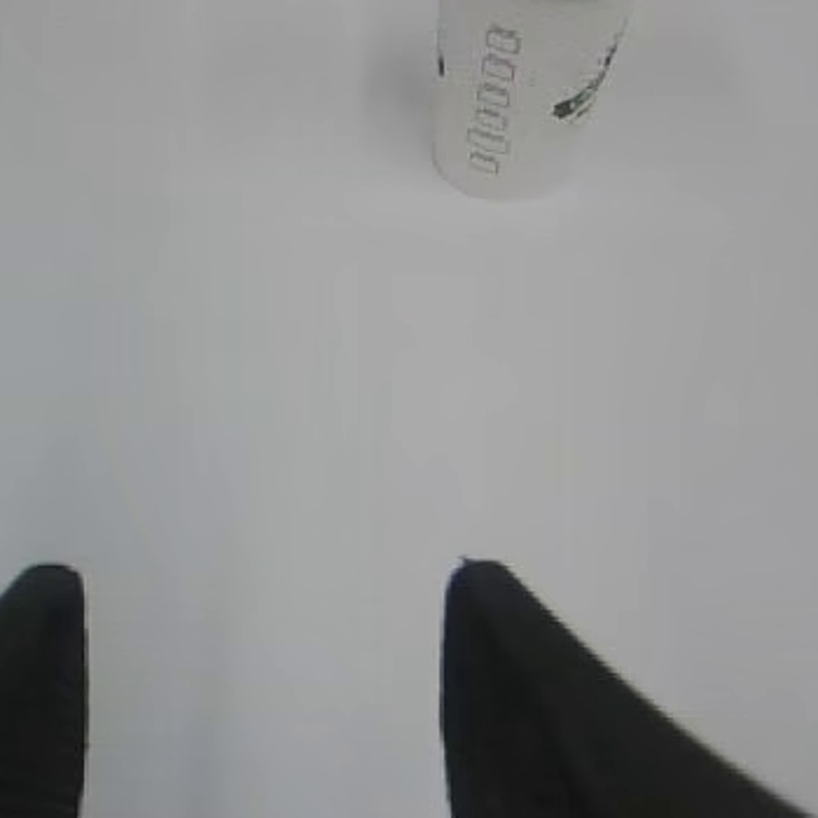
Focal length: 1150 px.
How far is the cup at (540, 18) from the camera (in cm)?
40.8
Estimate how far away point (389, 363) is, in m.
0.433
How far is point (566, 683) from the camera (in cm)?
9.1
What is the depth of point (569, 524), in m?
0.389
